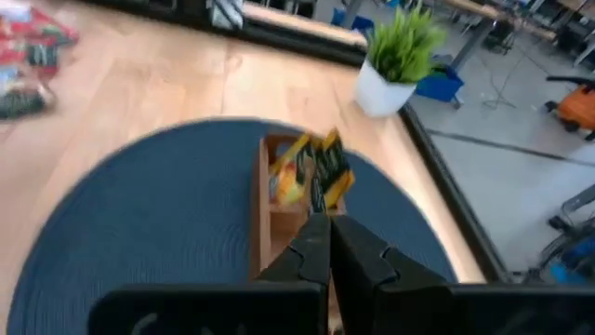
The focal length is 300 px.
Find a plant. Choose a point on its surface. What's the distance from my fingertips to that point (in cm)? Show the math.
Where the fingertips would meet: pixel (328, 220), depth ≈ 10.9 cm
Plant: pixel (405, 40), depth ≈ 40.1 cm
Ahead = object depth - fingertip depth = 40.1 - 10.9 = 29.2 cm
Right of the fingertips ≈ 13.3 cm
Down from the fingertips ≈ -19.1 cm
Distance = √(ahead² + right² + down²) = √(29.2² + 13.3² + (-19.1)²) = 37.3 cm
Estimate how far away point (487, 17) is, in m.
2.178
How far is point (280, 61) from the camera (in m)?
0.521
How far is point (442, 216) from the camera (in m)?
0.379
